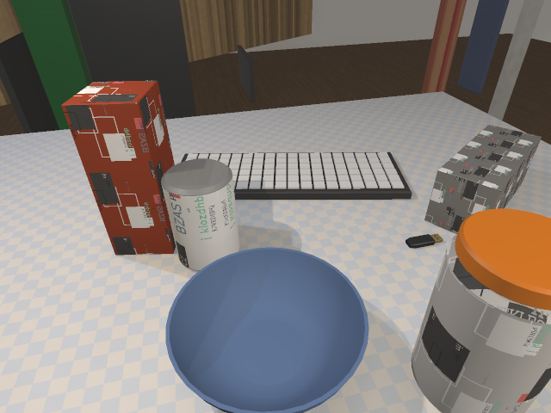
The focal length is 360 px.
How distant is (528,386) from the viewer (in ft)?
0.763

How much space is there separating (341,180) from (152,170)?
0.282 meters

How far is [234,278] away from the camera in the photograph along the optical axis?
36.1 cm

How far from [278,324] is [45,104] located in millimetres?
2583

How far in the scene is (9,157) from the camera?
668mm

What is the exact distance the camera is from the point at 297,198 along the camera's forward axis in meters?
0.530

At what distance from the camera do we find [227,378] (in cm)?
30.4

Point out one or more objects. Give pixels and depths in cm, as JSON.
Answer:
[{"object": "box", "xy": [126, 161], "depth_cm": 36.9}, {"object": "can", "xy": [201, 211], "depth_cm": 36.4}, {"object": "keyboard", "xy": [313, 175], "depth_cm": 55.6}]

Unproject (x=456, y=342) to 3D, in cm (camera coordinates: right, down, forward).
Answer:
(12.0, 9.0, 24.0)

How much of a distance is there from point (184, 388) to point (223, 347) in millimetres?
46

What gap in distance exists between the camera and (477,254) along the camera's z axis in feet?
0.705

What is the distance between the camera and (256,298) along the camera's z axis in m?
0.365

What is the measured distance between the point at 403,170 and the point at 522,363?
0.414 metres

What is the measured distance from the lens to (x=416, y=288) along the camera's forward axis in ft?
1.275

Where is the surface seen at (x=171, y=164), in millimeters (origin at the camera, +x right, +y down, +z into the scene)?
(-126, -51, 442)

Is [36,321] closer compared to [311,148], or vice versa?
[36,321]

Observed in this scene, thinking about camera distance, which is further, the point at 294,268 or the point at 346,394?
the point at 294,268

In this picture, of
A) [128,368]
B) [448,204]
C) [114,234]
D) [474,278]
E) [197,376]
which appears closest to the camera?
[474,278]
